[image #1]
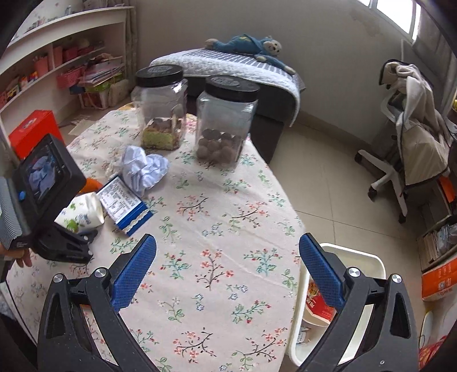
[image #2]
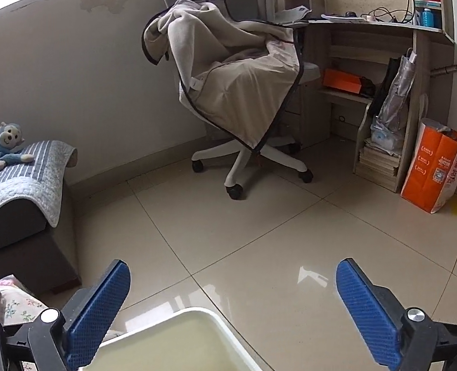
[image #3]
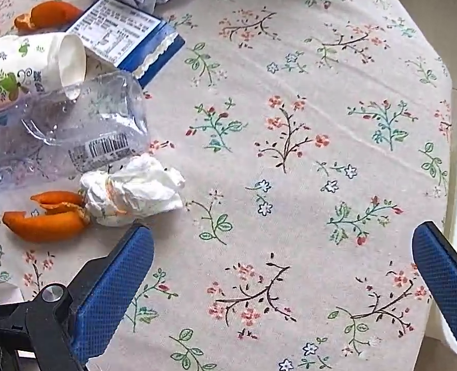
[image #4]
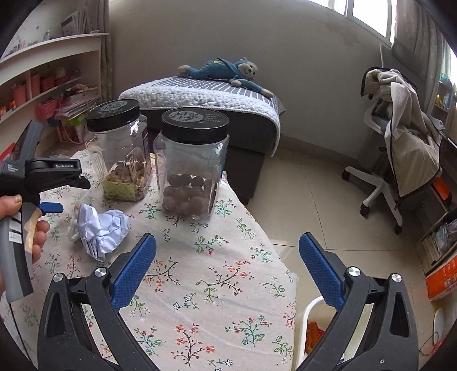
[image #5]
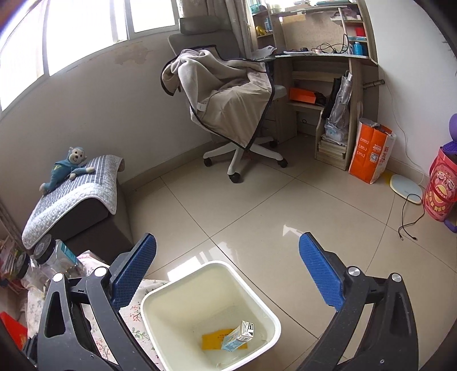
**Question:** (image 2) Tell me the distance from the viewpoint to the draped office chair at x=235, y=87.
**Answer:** 73.2 centimetres

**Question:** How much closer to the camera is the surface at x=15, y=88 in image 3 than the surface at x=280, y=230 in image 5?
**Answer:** 51.2 centimetres

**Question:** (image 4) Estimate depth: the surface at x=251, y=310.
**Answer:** 18.4 centimetres

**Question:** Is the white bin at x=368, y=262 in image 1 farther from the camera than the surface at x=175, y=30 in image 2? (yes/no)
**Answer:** no

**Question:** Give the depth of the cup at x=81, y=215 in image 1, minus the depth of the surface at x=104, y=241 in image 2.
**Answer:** -67.1 centimetres

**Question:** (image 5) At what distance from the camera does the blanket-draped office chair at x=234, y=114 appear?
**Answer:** 72.8 centimetres

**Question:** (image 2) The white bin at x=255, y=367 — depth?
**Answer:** 23.9 centimetres

